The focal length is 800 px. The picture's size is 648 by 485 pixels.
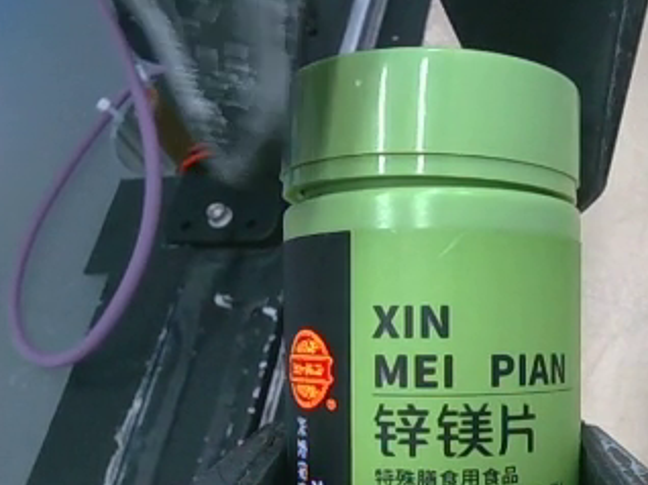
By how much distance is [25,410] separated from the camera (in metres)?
0.427

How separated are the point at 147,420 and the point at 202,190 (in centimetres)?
13.5

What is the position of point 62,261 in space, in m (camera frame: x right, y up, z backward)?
(-0.146, -0.013, -0.482)

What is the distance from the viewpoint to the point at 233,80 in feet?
0.346

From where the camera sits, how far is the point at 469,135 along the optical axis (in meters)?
0.112

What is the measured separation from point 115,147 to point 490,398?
0.443m

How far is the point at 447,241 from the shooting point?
11.0 centimetres

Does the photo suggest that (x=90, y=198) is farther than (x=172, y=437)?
Yes

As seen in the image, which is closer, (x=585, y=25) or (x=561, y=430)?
(x=561, y=430)

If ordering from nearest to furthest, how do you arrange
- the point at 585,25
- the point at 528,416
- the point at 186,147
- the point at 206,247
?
the point at 528,416 < the point at 585,25 < the point at 206,247 < the point at 186,147

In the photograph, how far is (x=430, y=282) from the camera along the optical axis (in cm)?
10.9

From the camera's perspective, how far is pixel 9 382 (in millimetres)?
443

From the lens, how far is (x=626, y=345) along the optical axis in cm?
32.5

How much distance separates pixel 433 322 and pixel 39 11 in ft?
1.991

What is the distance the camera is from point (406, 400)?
0.108 meters

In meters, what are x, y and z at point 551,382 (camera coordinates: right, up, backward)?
(0.033, -0.020, -0.113)

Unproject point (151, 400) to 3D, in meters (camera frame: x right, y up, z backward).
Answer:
(-0.083, -0.077, -0.399)

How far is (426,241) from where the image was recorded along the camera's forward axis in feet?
0.361

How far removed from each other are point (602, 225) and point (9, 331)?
12.68 inches

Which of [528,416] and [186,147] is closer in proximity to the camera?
[528,416]

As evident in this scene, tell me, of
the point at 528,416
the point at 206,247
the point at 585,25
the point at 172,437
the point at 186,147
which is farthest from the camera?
the point at 186,147

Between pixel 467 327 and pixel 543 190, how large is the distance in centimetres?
2.4

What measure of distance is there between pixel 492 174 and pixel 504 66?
0.016 metres
